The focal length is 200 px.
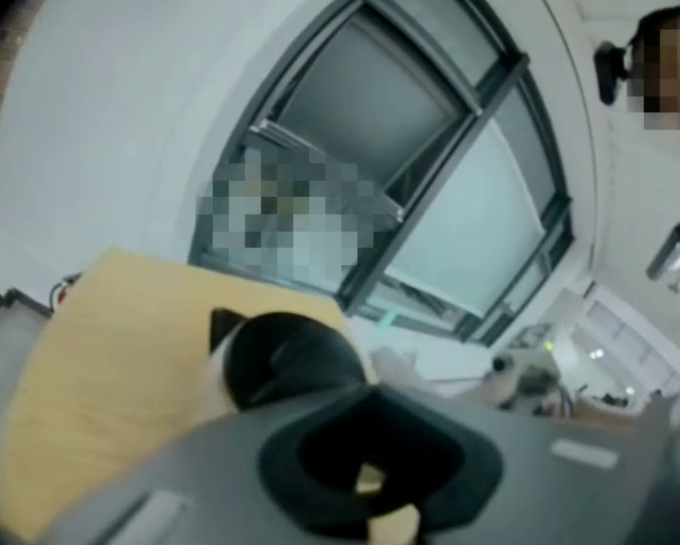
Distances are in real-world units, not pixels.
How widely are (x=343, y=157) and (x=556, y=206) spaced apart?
210.9cm

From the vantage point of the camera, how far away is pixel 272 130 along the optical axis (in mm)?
717

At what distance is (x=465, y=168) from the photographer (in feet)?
3.229

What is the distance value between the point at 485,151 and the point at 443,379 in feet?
5.893

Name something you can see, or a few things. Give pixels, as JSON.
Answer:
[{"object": "kettle", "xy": [284, 359]}]

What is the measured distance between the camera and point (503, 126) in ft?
2.946

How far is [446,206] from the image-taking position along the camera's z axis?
1.090m

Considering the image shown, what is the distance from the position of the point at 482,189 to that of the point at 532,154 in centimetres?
67.7

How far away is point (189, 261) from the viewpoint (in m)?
0.849

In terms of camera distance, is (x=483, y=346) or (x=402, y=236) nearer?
(x=402, y=236)

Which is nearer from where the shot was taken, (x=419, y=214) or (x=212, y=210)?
(x=212, y=210)

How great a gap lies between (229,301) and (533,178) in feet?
7.005

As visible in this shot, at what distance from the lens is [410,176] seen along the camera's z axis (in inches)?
42.00

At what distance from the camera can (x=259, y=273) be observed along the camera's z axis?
1.100 m

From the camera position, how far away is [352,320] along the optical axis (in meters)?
1.263

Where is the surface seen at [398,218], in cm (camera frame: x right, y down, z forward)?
(30.7, -29.2, 103.8)

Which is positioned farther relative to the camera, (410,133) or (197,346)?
(410,133)

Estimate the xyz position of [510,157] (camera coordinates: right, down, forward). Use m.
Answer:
(1.119, -0.818, 0.976)
